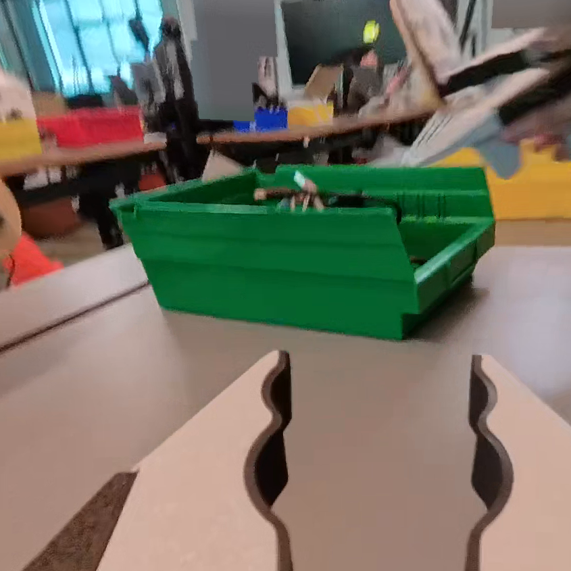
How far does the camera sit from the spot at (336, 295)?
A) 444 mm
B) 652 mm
A) 444 mm
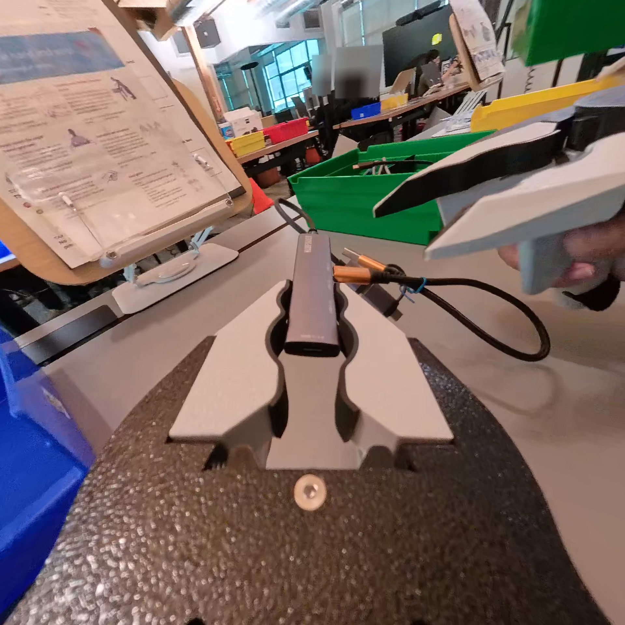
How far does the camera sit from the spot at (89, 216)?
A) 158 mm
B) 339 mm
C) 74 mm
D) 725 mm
B) 339 mm
